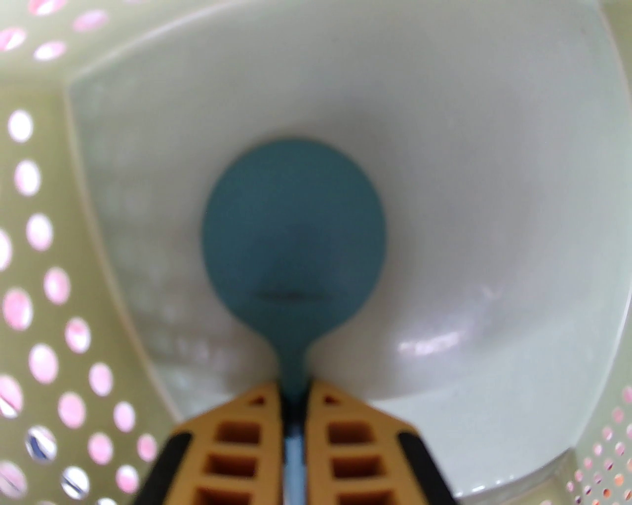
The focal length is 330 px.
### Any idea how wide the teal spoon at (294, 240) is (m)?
0.041 metres or so.

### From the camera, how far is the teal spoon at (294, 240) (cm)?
About 6.8 centimetres.

